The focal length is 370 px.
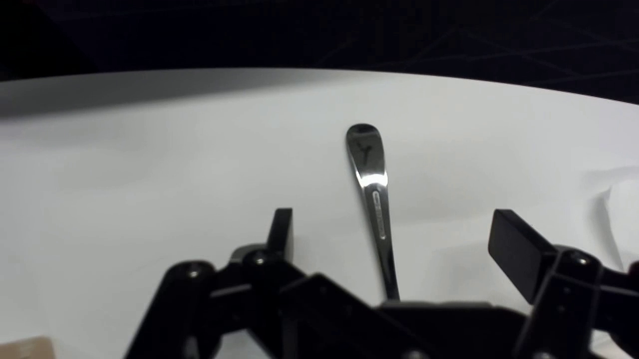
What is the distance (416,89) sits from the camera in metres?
0.208

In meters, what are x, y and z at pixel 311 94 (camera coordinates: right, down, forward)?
(-0.006, -0.048, 0.203)

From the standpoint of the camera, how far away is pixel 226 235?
0.590 ft

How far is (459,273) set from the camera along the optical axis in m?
0.184

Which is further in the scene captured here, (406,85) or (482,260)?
(406,85)

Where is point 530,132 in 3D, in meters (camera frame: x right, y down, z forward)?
(0.117, -0.027, 0.206)

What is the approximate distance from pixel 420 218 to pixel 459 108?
6.8 cm

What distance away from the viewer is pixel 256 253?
116 mm

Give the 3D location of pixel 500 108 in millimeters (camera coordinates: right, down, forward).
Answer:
(101, -41, 209)

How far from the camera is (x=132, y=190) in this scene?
182 mm

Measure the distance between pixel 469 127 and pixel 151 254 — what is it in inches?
7.03

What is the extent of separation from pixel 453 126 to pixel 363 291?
4.03 inches

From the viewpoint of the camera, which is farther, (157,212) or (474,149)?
(474,149)

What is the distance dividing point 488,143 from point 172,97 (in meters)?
0.174

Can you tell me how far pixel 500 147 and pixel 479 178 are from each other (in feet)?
0.075

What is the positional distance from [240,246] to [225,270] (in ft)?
0.206

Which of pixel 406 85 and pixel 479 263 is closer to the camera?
pixel 479 263

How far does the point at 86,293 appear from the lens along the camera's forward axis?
168 mm

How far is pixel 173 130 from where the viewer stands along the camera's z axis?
0.192 meters

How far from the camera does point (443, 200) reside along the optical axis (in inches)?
7.59

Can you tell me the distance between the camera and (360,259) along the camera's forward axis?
0.182 metres
